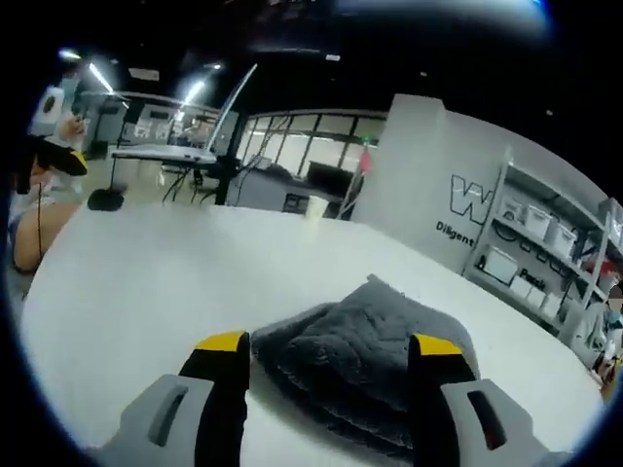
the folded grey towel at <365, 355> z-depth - 4 in
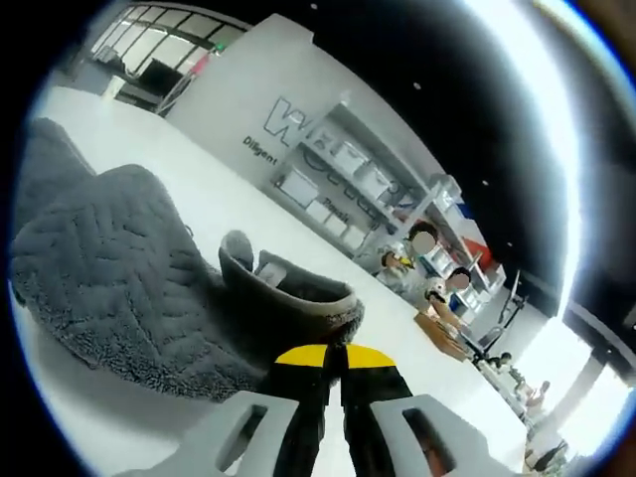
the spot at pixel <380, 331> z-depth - 17 in
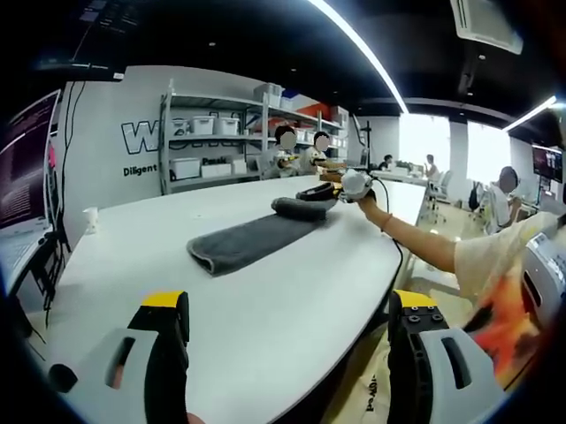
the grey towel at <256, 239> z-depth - 17 in
